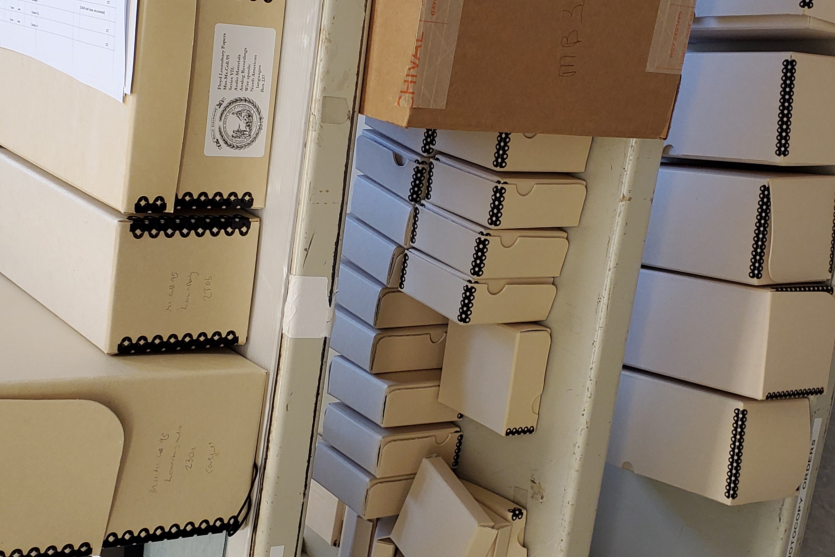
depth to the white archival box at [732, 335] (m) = 1.82
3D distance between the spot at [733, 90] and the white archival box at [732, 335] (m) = 0.26
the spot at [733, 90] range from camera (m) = 1.83
